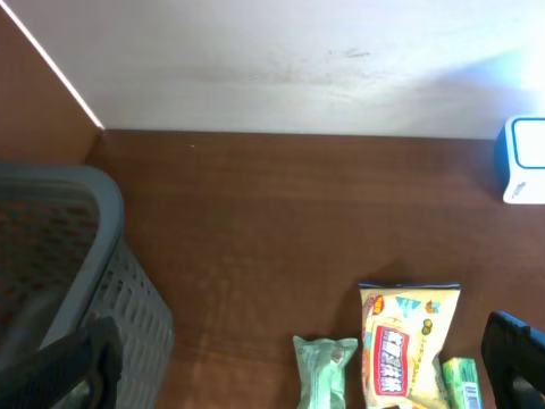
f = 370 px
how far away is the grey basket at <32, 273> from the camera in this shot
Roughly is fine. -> 57 centimetres
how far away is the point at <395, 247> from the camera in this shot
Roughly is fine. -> 56 centimetres
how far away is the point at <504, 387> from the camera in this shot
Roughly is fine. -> 8 centimetres
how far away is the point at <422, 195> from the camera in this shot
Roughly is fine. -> 61 centimetres
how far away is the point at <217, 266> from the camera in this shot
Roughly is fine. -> 59 centimetres
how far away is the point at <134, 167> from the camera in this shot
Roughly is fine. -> 74 centimetres
